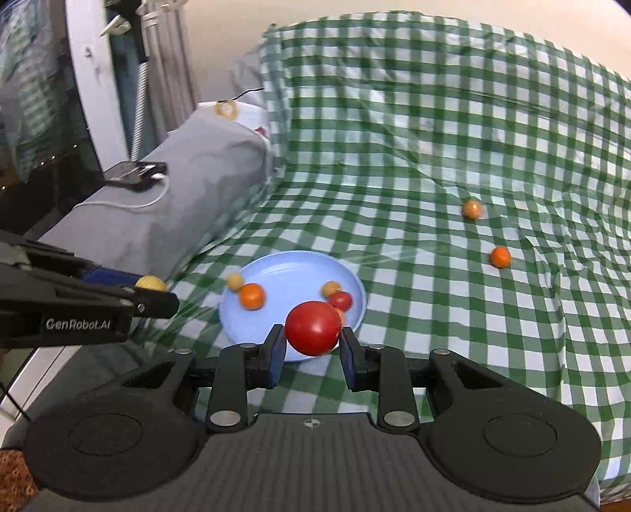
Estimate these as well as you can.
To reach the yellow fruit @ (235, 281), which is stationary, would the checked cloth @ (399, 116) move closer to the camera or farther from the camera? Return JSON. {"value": "closer"}
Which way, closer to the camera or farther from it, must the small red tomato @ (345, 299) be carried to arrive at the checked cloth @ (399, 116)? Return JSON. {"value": "farther"}
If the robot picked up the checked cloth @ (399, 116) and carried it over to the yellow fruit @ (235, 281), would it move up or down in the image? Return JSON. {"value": "down"}
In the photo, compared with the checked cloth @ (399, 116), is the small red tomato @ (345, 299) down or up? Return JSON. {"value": "down"}
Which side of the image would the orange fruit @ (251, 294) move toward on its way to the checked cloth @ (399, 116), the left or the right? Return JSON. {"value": "right"}
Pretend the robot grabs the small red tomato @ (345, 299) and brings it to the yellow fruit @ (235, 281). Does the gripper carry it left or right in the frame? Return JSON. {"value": "left"}
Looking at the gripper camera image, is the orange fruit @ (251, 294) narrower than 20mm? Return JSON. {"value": false}
